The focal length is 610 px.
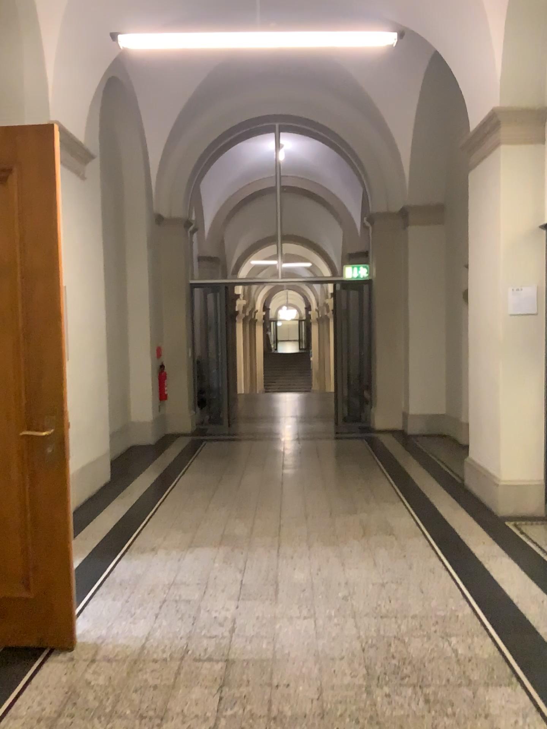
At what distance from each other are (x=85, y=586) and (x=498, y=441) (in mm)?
3101

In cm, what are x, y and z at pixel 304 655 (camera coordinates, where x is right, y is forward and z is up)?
(13, 270, -130)

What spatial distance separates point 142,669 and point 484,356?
3363 millimetres

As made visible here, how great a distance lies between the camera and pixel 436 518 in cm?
453

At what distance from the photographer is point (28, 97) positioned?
446 centimetres

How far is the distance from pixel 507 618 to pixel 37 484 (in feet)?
7.71

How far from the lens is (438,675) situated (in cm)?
254

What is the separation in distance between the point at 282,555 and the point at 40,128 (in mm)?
2798

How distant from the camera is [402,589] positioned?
336 centimetres

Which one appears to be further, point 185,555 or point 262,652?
point 185,555

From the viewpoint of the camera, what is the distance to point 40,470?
2.75 meters

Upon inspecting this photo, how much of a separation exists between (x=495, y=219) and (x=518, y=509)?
221cm

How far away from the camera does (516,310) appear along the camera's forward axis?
182 inches

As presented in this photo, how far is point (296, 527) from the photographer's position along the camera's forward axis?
445 cm

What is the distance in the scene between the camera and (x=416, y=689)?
2.44 metres

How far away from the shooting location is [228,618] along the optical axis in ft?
10.0

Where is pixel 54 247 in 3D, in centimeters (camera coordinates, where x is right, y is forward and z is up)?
(-97, 267, 50)

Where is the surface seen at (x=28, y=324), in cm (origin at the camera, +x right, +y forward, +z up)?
(-109, 271, 17)

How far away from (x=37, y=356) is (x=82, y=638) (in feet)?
4.45
